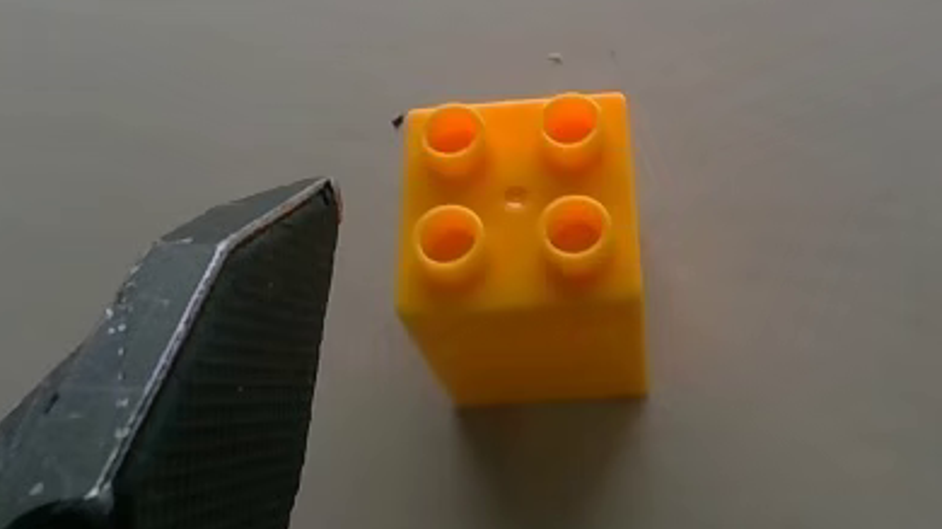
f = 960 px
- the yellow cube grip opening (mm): 31
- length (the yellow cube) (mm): 48
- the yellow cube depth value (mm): 125
